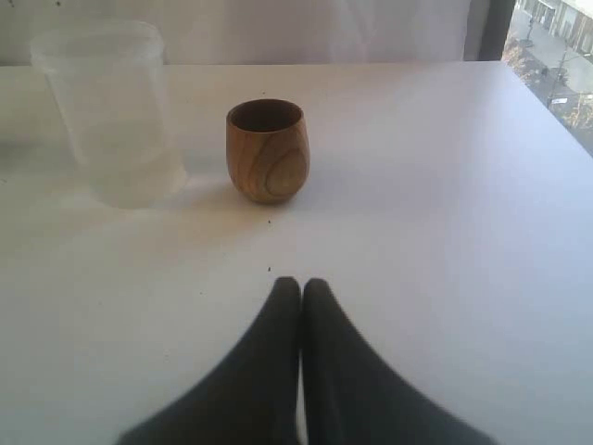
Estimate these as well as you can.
Say whether the spot at 119,304 sits closer to the lens than the spot at 495,78 does. Yes or no?
yes

Say whether the spot at 474,383 sits closer to the lens than the spot at 502,221 does. Yes or no?
yes

Say whether the spot at 123,365 sits closer to the lens than the spot at 19,260 does. Yes or no?
yes

From where this photo was taken, how far away is the spot at 296,206? I need it in cm.
45.9 cm

What distance separates the spot at 474,383 from the spot at 296,206? I need it in cm.
22.7 cm

